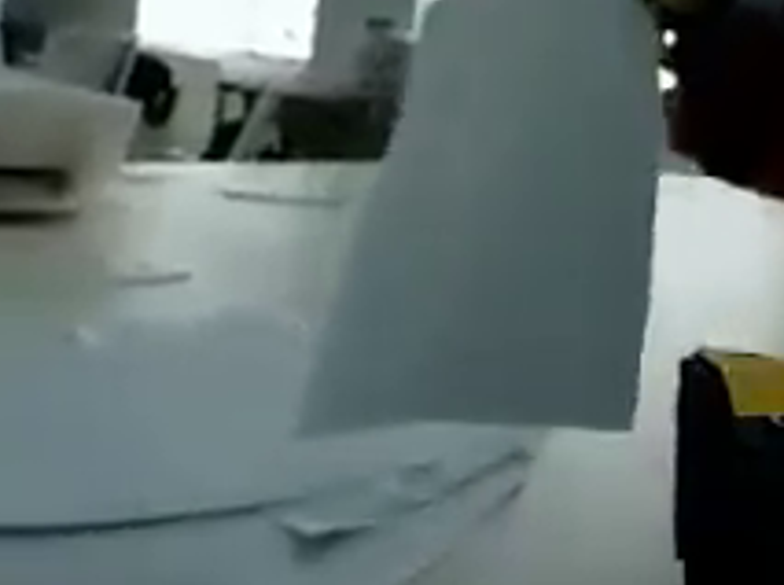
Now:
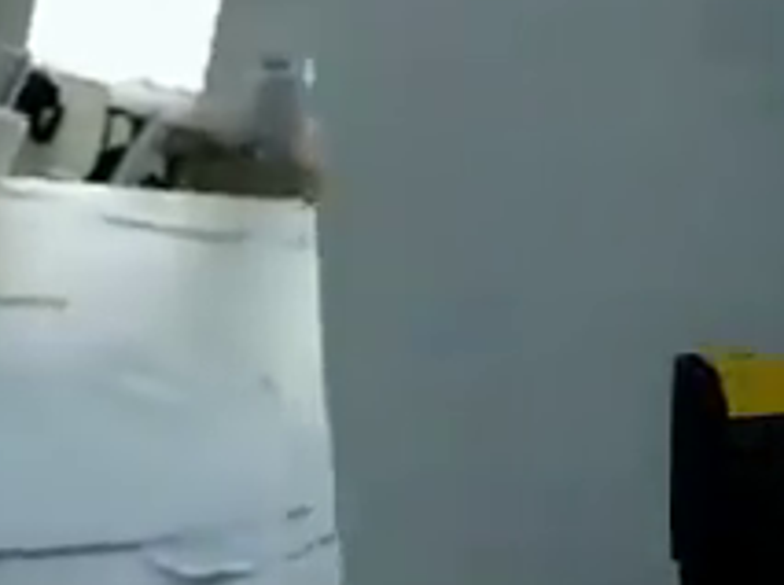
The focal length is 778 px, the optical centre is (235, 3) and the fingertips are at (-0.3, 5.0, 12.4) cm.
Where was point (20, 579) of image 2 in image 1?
[144, 546]
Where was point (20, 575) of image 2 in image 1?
[144, 542]
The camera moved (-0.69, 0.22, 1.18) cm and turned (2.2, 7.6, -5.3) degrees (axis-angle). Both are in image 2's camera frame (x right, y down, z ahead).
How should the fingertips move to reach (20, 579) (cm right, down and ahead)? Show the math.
Match in image 1: (144, 546)
Lens distortion: too large to triangulate
Depth by eye ≈ 25.7 cm
Right of the camera ≈ -9.3 cm
Down from the camera ≈ 24.8 cm
Offset = (right, down, depth) − fingertips = (-9.3, 24.8, 25.7) − (-0.3, 5.0, 12.4) = (-9.0, 19.8, 13.3) cm
Would the fingertips close on that exact spot? no
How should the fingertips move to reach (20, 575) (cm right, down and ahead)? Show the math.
Match in image 1: (144, 542)
Lens distortion: too large to triangulate
Depth by eye ≈ 26.0 cm
Right of the camera ≈ -9.3 cm
Down from the camera ≈ 24.9 cm
Offset = (right, down, depth) − fingertips = (-9.3, 24.9, 26.0) − (-0.3, 5.0, 12.4) = (-9.0, 19.9, 13.6) cm
Would the fingertips close on that exact spot? no
